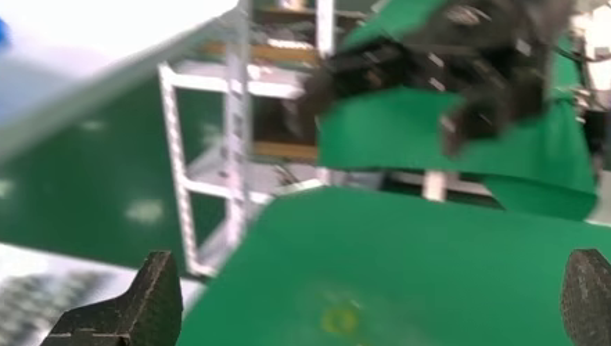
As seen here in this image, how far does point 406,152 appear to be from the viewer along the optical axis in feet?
4.96

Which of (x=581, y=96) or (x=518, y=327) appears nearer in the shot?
(x=518, y=327)

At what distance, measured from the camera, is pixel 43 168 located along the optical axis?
2.86 meters

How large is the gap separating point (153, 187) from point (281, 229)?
2025 mm

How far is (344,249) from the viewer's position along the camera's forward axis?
77.1 centimetres

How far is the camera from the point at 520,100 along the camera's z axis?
38.4cm

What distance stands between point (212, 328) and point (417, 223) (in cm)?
33.7

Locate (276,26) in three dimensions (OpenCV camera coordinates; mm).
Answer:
(-88, -450, 1925)

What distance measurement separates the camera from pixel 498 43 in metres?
0.38

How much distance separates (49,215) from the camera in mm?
2505

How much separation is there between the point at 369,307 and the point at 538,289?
0.695 ft

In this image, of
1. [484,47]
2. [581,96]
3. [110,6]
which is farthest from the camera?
[581,96]

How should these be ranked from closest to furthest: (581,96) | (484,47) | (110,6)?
(484,47)
(110,6)
(581,96)

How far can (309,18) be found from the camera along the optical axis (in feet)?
6.36

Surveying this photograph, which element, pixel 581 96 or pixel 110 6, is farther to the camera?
pixel 581 96

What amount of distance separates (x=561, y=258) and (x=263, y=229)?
393mm

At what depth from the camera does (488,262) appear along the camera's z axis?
0.75 m

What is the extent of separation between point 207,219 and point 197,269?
0.34m

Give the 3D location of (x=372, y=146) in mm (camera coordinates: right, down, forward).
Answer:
(167, -65, 1515)

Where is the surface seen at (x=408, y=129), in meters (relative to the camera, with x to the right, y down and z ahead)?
(0.256, -0.107, 1.511)

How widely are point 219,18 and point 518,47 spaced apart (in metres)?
0.35

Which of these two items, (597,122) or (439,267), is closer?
(439,267)

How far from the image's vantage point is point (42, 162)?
2.92 meters
